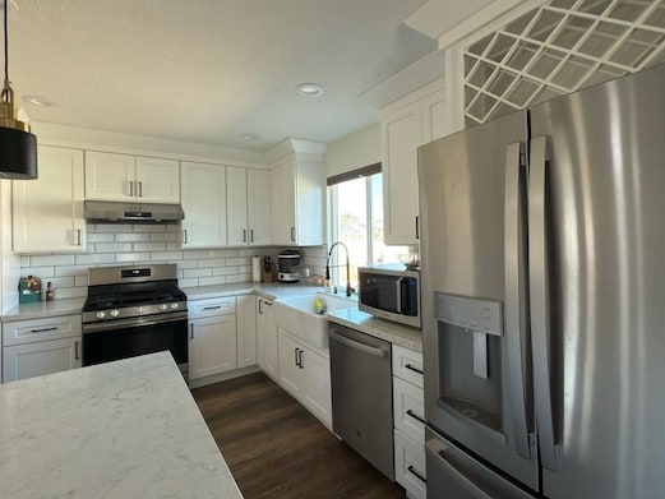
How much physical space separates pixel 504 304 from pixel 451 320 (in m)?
0.23

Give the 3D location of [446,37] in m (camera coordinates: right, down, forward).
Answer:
(0.51, -0.95, 1.40)

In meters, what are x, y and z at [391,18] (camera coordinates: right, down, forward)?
(0.27, -1.04, 1.42)

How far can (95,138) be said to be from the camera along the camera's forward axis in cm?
300

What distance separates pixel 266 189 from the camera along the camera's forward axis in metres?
3.86

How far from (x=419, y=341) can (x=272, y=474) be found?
4.26ft

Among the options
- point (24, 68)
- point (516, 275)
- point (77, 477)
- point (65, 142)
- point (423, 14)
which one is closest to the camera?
point (77, 477)

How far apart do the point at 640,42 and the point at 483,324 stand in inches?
39.3

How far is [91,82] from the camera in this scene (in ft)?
6.65

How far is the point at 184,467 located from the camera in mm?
778

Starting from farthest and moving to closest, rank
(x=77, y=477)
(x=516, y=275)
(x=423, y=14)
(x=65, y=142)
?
(x=65, y=142)
(x=423, y=14)
(x=516, y=275)
(x=77, y=477)

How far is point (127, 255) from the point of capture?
132 inches

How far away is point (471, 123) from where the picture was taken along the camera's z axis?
4.50 ft

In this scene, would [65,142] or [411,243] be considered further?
[65,142]

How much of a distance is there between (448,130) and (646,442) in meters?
1.23

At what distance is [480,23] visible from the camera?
1.25m

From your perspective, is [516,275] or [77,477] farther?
[516,275]

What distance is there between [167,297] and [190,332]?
39 centimetres

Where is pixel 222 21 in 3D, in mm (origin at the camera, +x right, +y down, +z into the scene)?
(-482, -1015, 1436)

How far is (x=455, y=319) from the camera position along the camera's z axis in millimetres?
1132

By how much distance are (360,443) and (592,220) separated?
1859 millimetres

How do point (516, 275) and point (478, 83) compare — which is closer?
point (516, 275)

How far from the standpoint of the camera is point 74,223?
294 cm
